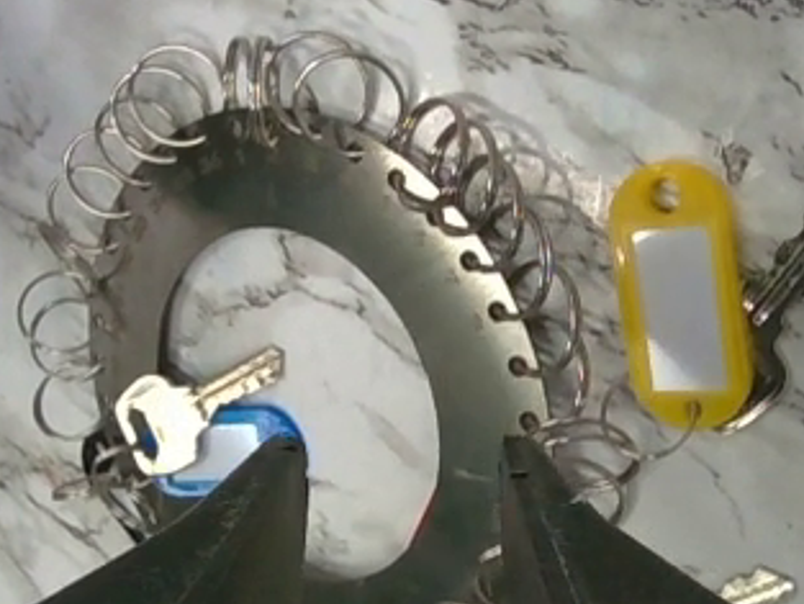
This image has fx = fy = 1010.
Prompt: If the yellow tag at column 687, row 337 should be pushed away from the silver key at column 163, row 415, do the fingers go on its right or left side in the camera image? Answer in JSON.
Response: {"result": "left"}

Prompt: With pixel columns counted from the left edge, is the silver key at column 163, row 415's column minus the centre column positive or negative? Answer in JSON.
Response: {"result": "negative"}

